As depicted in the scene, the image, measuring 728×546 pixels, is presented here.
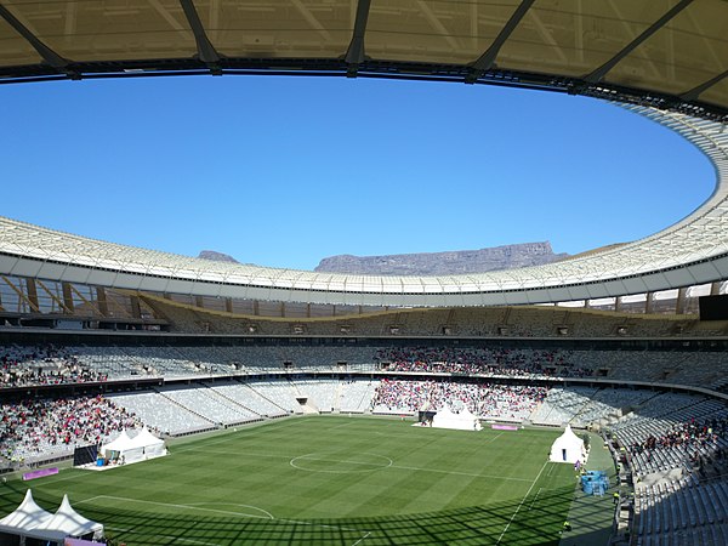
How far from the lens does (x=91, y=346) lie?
170 feet

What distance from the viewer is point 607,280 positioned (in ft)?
168

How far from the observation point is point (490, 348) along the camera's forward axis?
65812 millimetres

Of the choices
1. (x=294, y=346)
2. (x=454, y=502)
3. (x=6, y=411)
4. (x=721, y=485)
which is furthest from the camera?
(x=294, y=346)

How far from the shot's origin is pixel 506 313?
225 ft

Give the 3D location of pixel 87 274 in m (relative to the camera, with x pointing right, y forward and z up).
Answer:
(-21.92, 48.06, -0.14)

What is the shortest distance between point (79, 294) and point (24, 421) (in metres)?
16.3

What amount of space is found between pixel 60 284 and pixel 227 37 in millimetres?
53967

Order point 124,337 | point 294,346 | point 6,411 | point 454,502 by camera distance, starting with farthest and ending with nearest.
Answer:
point 294,346
point 124,337
point 6,411
point 454,502

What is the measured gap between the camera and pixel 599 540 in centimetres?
2250

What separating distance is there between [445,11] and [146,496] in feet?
97.8

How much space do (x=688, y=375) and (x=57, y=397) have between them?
47701 mm

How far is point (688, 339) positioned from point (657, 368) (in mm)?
3506

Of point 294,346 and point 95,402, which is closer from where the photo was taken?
point 95,402

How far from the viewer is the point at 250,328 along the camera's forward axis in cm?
6869

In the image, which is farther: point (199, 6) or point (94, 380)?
point (94, 380)

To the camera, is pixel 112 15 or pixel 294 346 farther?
pixel 294 346

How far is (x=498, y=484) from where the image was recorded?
104 ft

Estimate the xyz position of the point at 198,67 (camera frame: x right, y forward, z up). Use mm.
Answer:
(-1480, 5410, 1838)

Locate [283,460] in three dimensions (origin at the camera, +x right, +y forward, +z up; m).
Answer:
(-5.06, 37.94, -11.75)

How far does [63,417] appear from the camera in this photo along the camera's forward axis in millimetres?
41531

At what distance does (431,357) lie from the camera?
66562mm

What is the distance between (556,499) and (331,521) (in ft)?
35.8
